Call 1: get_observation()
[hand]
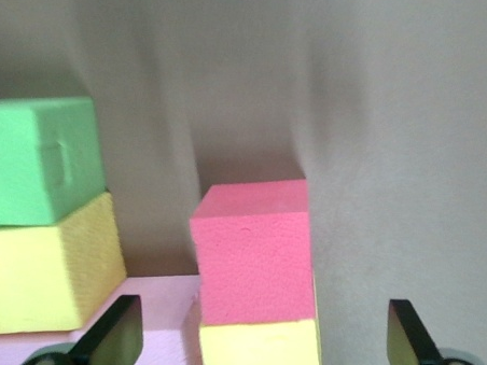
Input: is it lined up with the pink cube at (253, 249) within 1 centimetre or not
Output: no
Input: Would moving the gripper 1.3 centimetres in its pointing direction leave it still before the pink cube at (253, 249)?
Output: yes
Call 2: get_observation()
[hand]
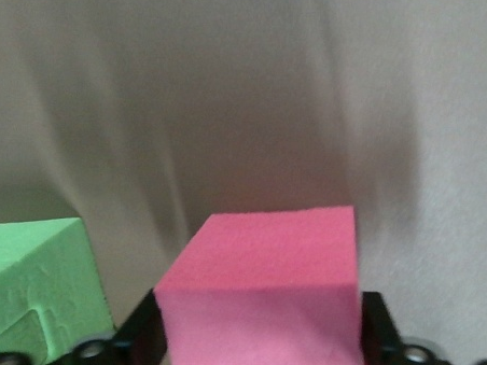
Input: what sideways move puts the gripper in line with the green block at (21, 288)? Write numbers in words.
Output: nine centimetres to the left
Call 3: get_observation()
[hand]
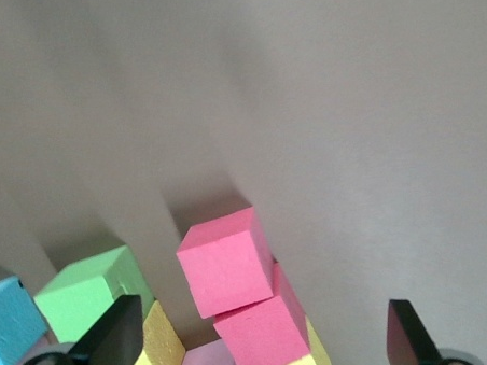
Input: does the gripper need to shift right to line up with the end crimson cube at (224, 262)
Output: no
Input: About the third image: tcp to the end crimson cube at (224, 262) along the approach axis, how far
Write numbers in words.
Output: fifteen centimetres
